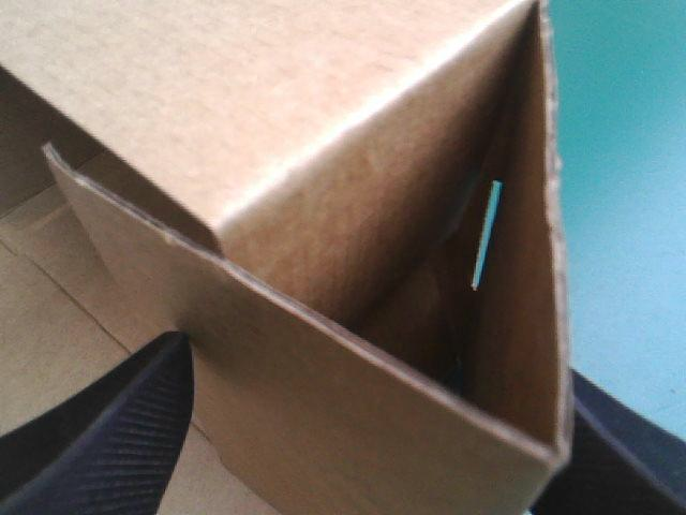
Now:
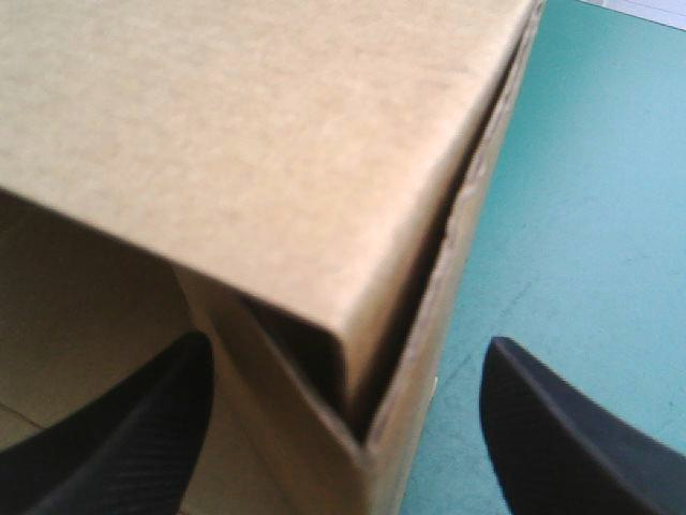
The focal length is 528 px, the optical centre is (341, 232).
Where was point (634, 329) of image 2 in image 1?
[643, 321]
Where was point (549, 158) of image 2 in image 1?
[603, 150]
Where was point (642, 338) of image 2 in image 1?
[650, 330]
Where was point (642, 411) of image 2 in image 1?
[630, 394]
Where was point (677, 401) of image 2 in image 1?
[669, 393]
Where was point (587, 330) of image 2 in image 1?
[596, 314]
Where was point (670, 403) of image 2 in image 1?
[660, 393]
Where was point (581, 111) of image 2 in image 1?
[650, 109]
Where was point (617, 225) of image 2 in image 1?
[656, 223]
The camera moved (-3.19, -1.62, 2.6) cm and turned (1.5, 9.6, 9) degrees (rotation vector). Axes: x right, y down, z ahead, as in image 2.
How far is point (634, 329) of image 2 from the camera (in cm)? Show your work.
Match in image 1: (643, 321)
Lens distortion: small
With the camera's turn undone = (643, 321) rotated by (-1.5, -9.6, -9) degrees = (546, 290)
Parallax in x = 546 - 634 = -88 px
Pixels from centre = 546 - 341 = 205 px
Depth = (focal length × move right - pixels from centre × move ahead) / parallax = (528 × (-3.19) - 205 × 2.6) / (-88) = (-1684.32 - 533) / (-88) = -2217.32 / (-88) = 25.2 cm
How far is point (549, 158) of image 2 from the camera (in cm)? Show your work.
Match in image 1: (603, 150)
Lens distortion: small
With the camera's turn undone = (603, 150) rotated by (-1.5, -9.6, -9) degrees = (486, 138)
Parallax in x = 486 - 549 = -63 px
Pixels from centre = 486 - 341 = 145 px
Depth = (focal length × move right - pixels from centre × move ahead) / parallax = (528 × (-3.19) - 145 × 2.6) / (-63) = (-1684.32 - 377) / (-63) = -2061.32 / (-63) = 32.7 cm
